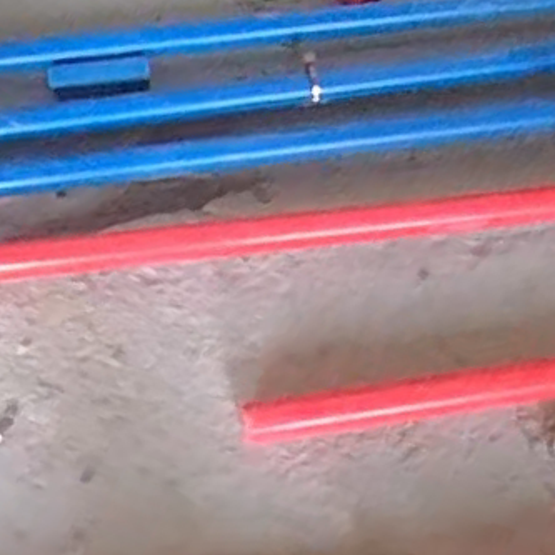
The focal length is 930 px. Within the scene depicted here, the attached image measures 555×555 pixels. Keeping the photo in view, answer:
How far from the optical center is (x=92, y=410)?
0.47m

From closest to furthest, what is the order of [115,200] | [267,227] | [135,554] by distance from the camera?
[135,554] < [267,227] < [115,200]

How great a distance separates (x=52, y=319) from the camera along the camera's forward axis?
1.632ft

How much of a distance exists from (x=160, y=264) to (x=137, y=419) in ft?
0.29

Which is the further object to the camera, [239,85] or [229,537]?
[239,85]

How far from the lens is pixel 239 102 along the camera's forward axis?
21.97 inches

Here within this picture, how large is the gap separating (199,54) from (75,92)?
81 mm

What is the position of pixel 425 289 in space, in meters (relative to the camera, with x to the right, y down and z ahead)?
(0.080, 0.006, 0.507)

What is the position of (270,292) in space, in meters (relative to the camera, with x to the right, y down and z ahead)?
(-0.004, 0.008, 0.508)

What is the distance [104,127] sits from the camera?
1.815 feet

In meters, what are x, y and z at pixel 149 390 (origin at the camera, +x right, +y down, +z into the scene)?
(-0.065, 0.057, 0.474)

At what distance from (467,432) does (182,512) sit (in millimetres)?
142

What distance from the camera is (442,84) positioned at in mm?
570

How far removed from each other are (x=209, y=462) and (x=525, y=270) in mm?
201

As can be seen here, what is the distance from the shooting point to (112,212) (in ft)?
1.83

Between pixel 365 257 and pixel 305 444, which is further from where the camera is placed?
pixel 365 257

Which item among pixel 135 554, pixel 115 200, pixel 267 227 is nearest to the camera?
pixel 135 554

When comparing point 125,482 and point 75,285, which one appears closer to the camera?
point 125,482

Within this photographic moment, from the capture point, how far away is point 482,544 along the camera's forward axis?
43.3cm

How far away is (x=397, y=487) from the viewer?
1.456 ft

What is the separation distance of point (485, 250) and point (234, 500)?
195mm

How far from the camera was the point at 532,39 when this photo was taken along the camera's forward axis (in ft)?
1.93

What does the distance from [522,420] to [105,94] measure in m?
0.31
